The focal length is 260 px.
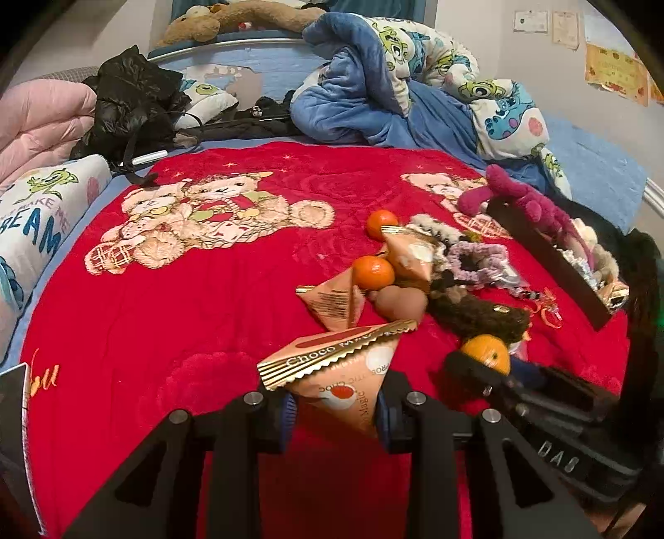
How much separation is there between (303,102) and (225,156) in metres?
0.37

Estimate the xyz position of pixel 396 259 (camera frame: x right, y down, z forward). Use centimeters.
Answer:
(5.4, -2.0, 21.0)

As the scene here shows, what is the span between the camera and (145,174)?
486mm

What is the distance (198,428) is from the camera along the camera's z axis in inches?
2.55

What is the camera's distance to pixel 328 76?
65.1 centimetres

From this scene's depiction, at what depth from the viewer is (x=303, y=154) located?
1.827ft

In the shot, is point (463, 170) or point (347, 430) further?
point (463, 170)

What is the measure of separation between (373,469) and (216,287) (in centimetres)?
18.7

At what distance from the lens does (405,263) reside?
0.20m

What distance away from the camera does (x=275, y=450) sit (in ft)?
0.21

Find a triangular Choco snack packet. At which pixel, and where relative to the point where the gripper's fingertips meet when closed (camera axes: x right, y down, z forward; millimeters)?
(345, 373), offset (4, -4, -49)

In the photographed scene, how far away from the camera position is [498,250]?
21.0cm

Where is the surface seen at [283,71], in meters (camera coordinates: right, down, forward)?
(-0.233, -1.002, 0.873)

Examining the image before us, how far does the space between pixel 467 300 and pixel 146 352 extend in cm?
25.6

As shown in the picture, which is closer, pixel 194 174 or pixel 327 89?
pixel 194 174

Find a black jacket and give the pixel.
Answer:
(129, 95)

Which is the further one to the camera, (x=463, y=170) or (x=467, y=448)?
(x=463, y=170)

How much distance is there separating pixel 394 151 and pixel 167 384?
0.76m

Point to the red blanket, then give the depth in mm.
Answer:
(166, 298), 189 mm

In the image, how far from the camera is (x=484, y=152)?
2.525 feet
